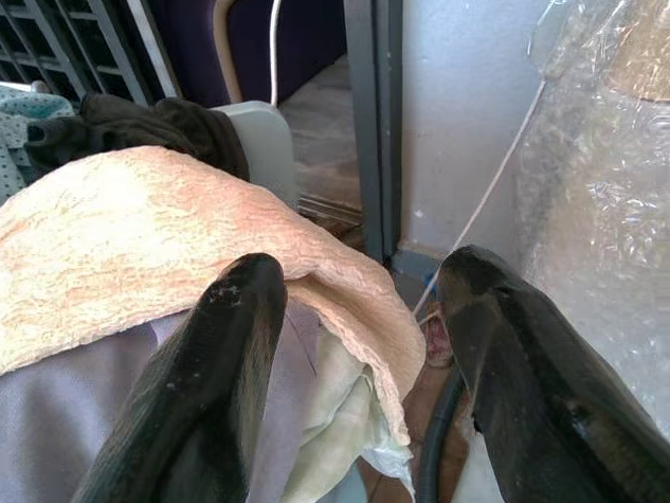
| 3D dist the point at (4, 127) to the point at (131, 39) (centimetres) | 96.2 |
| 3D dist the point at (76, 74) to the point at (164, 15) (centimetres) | 29.0 |
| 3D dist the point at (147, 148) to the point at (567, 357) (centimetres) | 22.8 |
